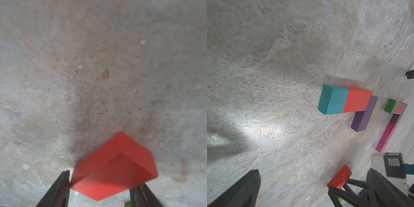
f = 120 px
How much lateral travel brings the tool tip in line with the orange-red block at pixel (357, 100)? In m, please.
The TCP must translate sideways to align with the orange-red block at pixel (357, 100), by 0.059 meters right.
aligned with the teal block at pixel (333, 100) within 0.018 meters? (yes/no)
No.
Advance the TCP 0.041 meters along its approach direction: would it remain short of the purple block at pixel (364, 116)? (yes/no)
Yes.
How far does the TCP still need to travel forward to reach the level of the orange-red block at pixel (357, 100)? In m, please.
In the pointing direction, the distance still to close between the jaws and the orange-red block at pixel (357, 100) is 0.081 meters.
